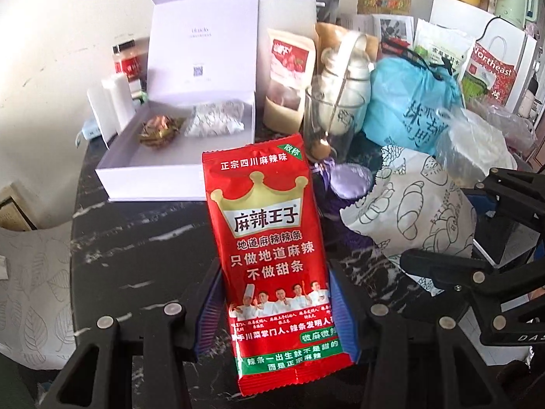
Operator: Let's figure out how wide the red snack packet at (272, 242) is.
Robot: about 49 mm
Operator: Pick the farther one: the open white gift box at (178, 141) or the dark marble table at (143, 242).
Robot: the open white gift box
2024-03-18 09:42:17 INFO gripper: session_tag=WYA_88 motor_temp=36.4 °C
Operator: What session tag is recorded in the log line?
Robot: The session tag recorded in the log line is WYA_88.
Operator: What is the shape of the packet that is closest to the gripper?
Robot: A long, narrow rectangle.
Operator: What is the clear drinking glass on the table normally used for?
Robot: It is normally used for holding beverages to drink.
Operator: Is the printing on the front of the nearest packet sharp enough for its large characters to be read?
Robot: Yes, the large characters on the packet are clear enough to be read.
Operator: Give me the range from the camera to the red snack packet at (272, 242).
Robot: about 112 mm
